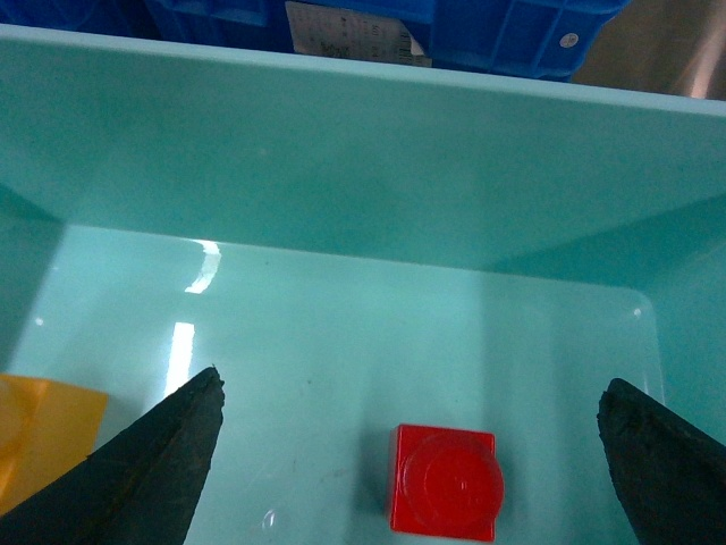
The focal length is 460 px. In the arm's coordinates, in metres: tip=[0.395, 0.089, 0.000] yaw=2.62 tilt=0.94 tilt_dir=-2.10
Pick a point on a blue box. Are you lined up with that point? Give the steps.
Blue box: at (339, 149)
Where the gripper would land, going straight down: (393, 426)
Error right in the image ≈ -0.020 m
Error up in the image ≈ 0.074 m
Image right, in the arm's axes = (cos(yaw), sin(yaw)) = (cos(2.62), sin(2.62)) = (-0.867, 0.498)
Image up, in the arm's axes = (-sin(yaw), cos(yaw)) = (-0.498, -0.867)
Move = error right * image right + error up * image up = -0.020 * (-0.867, 0.498) + 0.074 * (-0.498, -0.867) = (-0.020, -0.074) m
Target = tip + move = (0.395, 0.089) + (-0.020, -0.074) = (0.375, 0.015) m
Distance to move = sqrt((-0.020)^2 + (-0.074)^2) = 0.077 m
Lined up (within 0.02 m)? 0.077 >= 0.02, so no
